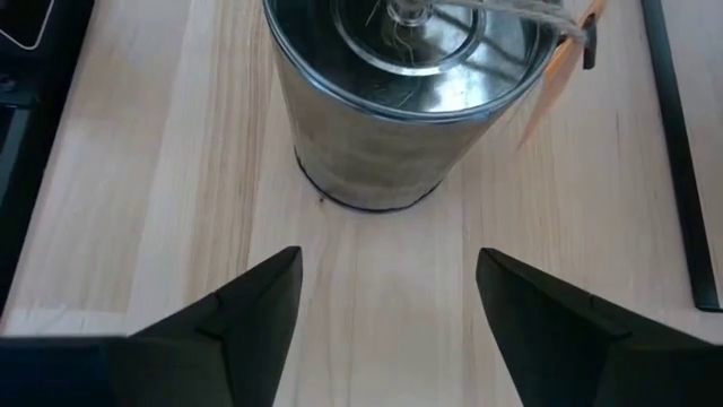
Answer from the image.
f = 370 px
So how far away from us is pixel x=451, y=245 in this picture?

About 0.165 m from the camera.

how far between the holder at x=389, y=135 and pixel x=484, y=112

Somewhere around 0.025 m.

Would you say pixel x=408, y=217 sits under 0.074 m away from the camera? Yes or no?

no

